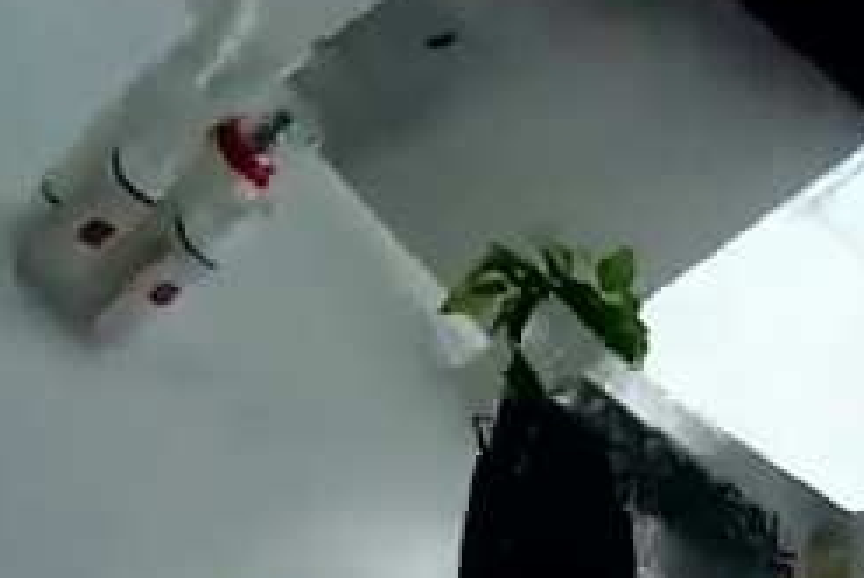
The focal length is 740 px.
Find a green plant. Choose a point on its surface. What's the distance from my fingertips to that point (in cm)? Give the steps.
Where the fingertips would meet: at (511, 560), depth: about 12.4 cm
Green plant: at (599, 285), depth: about 133.0 cm
Forward = object depth - fingertip depth = 133.0 - 12.4 = 120.6 cm
Right of the fingertips: about 13.5 cm
Down from the fingertips: about -3.1 cm
Straight-line distance = sqrt(forward^2 + right^2 + down^2) = sqrt(120.6^2 + 13.5^2 + (-3.1)^2) = 121.4 cm
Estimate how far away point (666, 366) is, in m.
2.662
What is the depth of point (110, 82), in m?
0.560
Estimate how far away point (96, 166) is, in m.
0.309
